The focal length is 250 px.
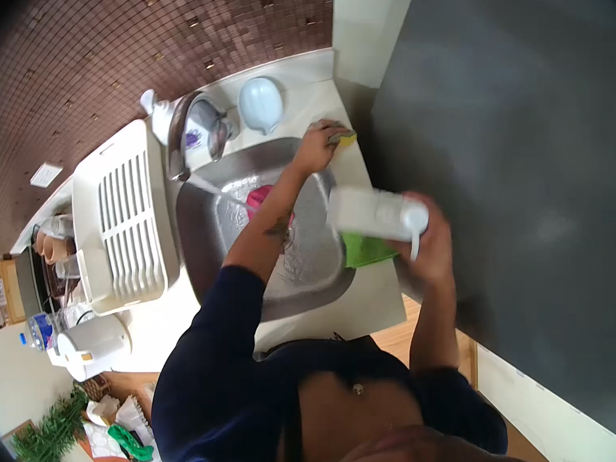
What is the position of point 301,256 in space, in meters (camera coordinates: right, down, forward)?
(-0.019, 0.071, 0.701)

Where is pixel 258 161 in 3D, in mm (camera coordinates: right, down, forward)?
(-146, -204, 701)

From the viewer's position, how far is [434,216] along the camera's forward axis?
0.899 ft

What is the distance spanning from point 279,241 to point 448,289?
0.870 ft

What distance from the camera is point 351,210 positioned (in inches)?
11.55

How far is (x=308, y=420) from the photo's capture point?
0.555 ft

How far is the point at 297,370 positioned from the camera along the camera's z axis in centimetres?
24.0

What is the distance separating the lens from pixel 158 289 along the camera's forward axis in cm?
46.2

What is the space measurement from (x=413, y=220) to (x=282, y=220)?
0.733 ft

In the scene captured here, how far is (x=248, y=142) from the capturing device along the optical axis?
20.57 inches

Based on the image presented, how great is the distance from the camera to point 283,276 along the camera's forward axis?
0.713 meters

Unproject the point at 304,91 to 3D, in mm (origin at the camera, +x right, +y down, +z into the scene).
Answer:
(-12, -321, 504)

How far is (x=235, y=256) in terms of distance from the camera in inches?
14.38

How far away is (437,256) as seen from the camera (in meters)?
0.276
